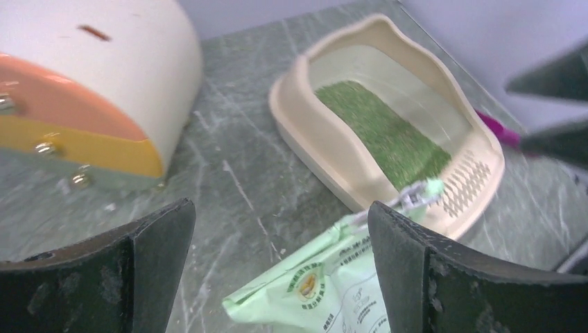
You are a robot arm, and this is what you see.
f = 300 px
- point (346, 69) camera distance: 604 millimetres
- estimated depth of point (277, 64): 616 millimetres
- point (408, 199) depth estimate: 313 millimetres
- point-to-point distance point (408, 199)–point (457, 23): 638 millimetres
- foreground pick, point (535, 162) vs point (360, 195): Point (360, 195)
